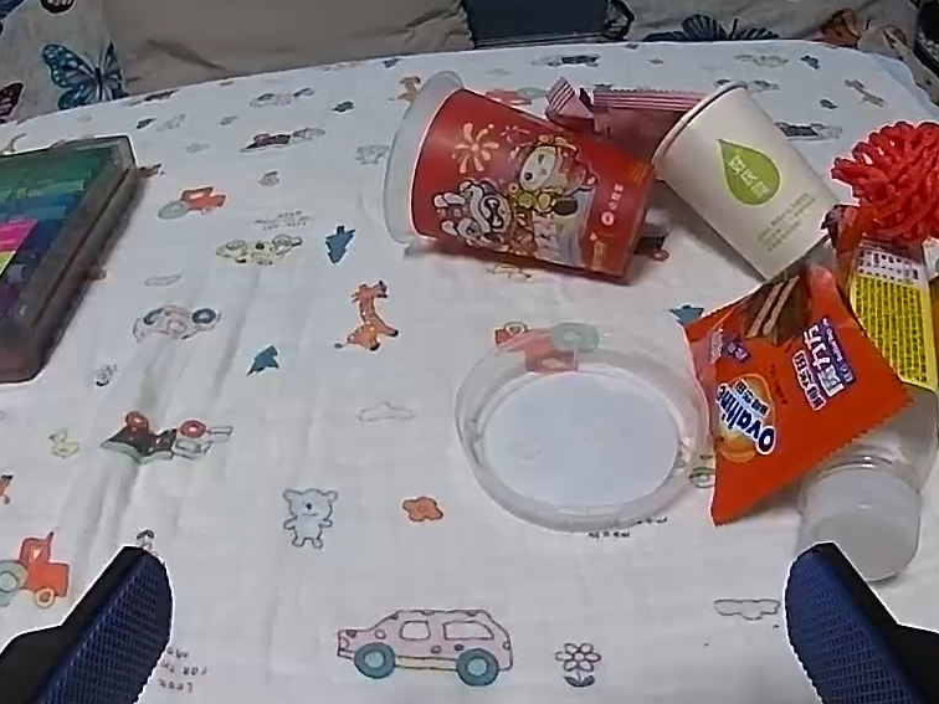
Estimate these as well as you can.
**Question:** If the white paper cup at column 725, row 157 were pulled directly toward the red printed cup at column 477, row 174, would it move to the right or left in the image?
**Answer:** Left.

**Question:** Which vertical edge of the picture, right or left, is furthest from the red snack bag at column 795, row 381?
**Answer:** Left.

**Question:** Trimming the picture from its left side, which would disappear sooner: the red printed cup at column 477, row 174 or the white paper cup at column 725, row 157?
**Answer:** The red printed cup.

